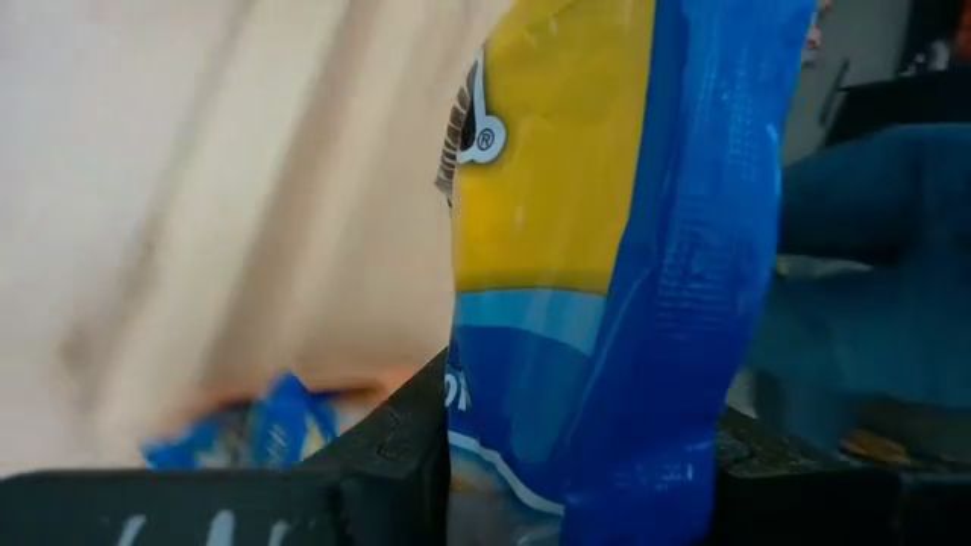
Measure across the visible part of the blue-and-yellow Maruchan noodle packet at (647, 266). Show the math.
Physical size ≈ 3.9 cm
Edges: (454, 238), (767, 284)
Size in pixels = √((767 − 454)² + (284 − 238)²) = 316 px
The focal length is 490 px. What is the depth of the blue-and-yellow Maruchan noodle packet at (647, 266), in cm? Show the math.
Distance = focal length × physical size ÷ size in pixels = 490 × 3.9 ÷ 316 = 6.0 cm
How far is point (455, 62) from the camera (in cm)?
32.5
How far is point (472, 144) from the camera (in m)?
0.066
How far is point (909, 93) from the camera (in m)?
2.162
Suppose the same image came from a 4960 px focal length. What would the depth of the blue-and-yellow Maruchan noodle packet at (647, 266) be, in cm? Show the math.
Distance = focal length × physical size ÷ size in pixels = 4960 × 3.9 ÷ 316 = 61.2 cm
